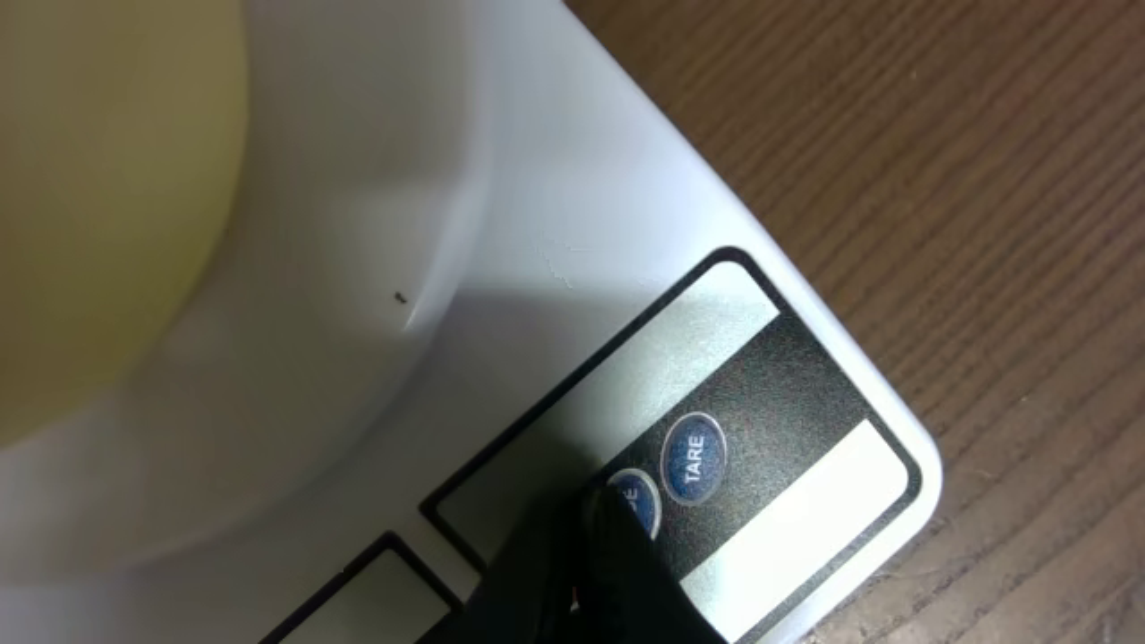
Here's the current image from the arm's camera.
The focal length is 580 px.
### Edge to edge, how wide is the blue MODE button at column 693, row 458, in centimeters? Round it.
1

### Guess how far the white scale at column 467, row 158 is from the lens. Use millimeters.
84

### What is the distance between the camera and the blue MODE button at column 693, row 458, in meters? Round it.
0.10

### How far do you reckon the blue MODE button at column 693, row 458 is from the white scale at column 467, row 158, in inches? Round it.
2

